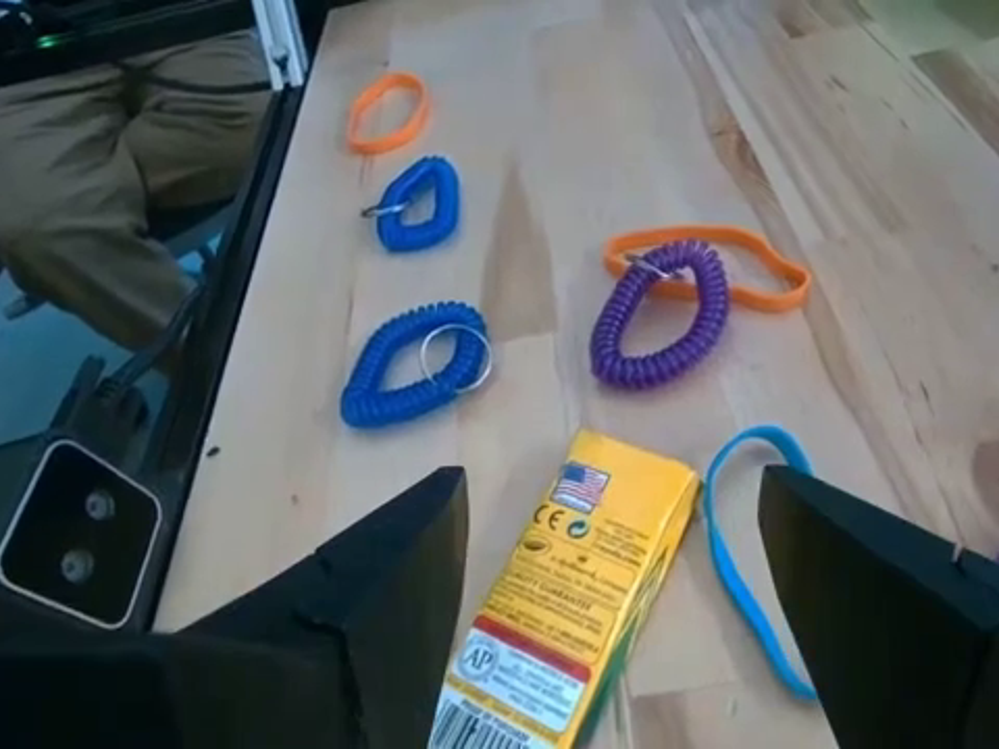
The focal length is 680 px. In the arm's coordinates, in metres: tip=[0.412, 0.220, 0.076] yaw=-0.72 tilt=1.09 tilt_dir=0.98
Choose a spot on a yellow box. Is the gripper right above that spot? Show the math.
Yellow box: at (571, 583)
Where the gripper would land: (682, 653)
Error right in the picture ≈ -0.025 m
Error up in the picture ≈ 0.015 m
Picture right, in the arm's axes = (cos(yaw), sin(yaw)) = (cos(-0.72), sin(-0.72)) = (0.752, -0.659)
Picture up, in the arm's axes = (-sin(yaw), cos(yaw)) = (0.659, 0.752)
Move = error right · picture right + error up · picture up = -0.025 · (0.752, -0.659) + 0.015 · (0.659, 0.752) = (-0.009, 0.028) m
Target = tip + move = (0.412, 0.220) + (-0.009, 0.028) = (0.403, 0.248) m
Length of the move = √((-0.009)² + 0.028²) = 0.029 m
Lined up (within 0.02 m)? 0.029 ≥ 0.02, so no
